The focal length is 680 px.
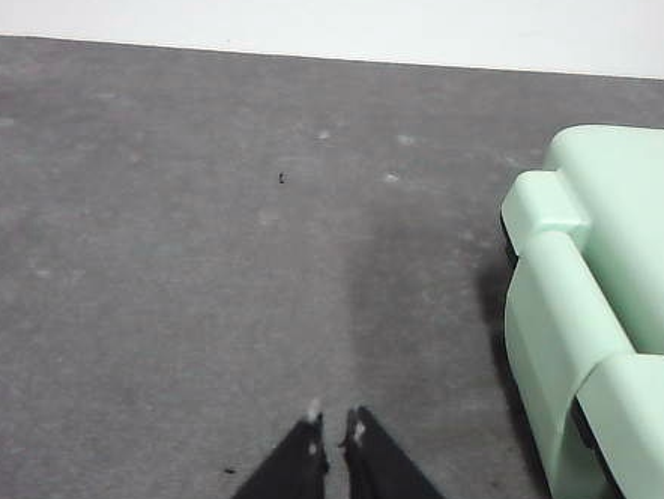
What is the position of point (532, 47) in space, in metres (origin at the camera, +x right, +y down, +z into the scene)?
(0.196, -0.198, 0.675)

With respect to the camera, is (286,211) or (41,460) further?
(286,211)

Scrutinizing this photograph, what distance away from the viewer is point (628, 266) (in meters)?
0.240

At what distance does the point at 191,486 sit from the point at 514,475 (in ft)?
0.395

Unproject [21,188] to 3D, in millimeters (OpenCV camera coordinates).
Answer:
(-189, -37, 421)

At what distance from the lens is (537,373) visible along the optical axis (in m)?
0.252

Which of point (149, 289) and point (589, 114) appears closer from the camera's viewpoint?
point (149, 289)

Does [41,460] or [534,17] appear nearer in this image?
[41,460]

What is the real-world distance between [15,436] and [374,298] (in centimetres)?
17.4

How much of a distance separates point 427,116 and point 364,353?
31.0 centimetres

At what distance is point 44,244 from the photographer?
37.0cm

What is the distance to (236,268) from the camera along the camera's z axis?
36.4cm

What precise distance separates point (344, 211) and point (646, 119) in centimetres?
32.6

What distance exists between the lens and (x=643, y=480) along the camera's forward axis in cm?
17.5

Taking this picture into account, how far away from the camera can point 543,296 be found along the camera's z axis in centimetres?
25.0

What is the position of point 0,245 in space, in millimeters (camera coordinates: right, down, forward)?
(-176, -2, 366)

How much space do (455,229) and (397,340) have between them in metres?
0.117

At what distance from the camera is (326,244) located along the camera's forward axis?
1.278ft

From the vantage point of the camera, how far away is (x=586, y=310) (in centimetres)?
22.9

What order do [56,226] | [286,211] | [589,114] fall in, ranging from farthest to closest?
[589,114] > [286,211] > [56,226]

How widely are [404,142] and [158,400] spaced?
31.1 centimetres

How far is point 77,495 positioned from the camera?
0.238 metres

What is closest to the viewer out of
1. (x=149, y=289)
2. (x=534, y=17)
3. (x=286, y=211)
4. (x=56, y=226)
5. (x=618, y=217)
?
(x=618, y=217)
